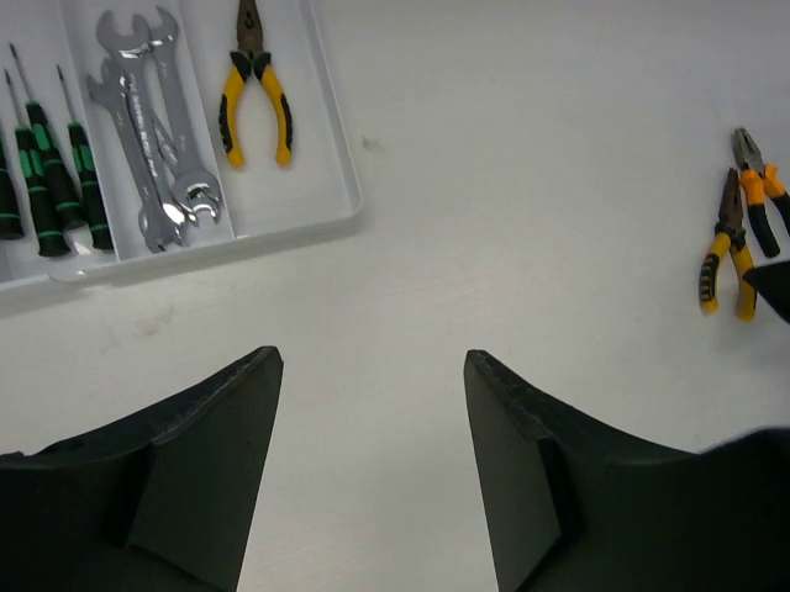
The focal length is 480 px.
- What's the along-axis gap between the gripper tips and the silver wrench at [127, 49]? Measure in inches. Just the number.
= 12.1
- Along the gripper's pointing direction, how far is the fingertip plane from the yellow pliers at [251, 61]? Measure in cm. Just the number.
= 32.0
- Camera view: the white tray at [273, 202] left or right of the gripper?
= left
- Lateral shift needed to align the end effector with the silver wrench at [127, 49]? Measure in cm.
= 20.2 left
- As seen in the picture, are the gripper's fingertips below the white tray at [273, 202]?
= yes
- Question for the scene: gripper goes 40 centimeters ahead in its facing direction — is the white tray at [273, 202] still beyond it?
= no
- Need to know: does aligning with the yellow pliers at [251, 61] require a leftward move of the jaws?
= yes
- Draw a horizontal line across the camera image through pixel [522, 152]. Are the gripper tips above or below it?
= below
